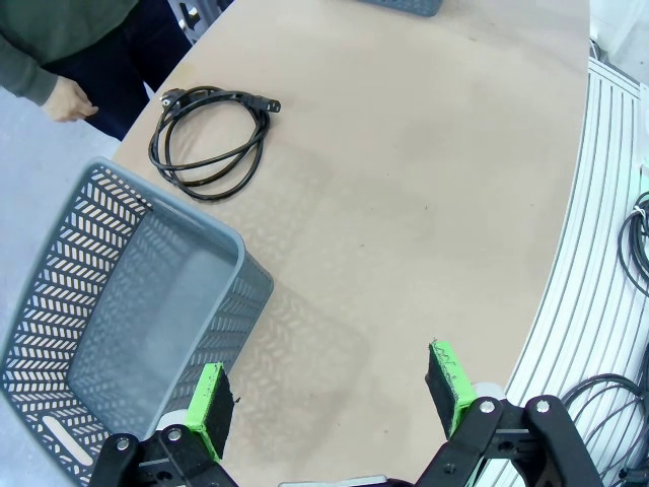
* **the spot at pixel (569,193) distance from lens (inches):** 14.9
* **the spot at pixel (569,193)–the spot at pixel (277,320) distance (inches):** 15.0
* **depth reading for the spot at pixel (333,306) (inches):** 15.1
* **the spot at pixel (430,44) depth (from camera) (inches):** 17.9
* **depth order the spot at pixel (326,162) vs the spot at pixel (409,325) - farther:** spot at pixel (326,162)
